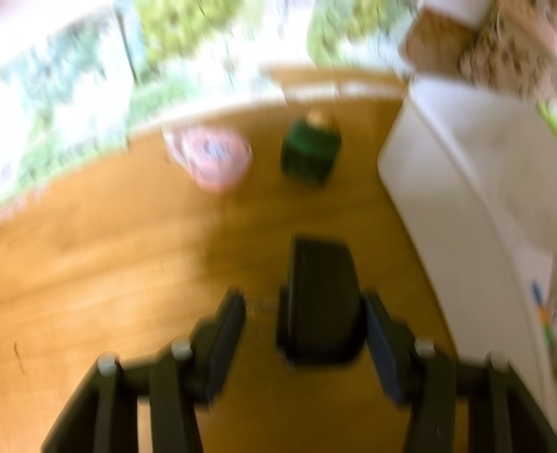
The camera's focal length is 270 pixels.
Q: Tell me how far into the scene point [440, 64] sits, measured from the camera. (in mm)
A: 327
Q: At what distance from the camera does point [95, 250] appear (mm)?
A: 160
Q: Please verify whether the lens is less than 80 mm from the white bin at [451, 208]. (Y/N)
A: N
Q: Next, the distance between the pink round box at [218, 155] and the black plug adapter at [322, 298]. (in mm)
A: 127
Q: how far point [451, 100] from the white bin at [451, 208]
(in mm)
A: 101
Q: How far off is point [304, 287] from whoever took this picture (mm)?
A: 104
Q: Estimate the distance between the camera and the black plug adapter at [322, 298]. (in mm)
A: 102
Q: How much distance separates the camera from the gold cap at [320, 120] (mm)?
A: 186
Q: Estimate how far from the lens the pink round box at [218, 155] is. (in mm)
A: 181
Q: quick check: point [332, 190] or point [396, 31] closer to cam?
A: point [332, 190]
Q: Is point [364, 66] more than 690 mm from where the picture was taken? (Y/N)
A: N
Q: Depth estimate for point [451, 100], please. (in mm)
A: 162
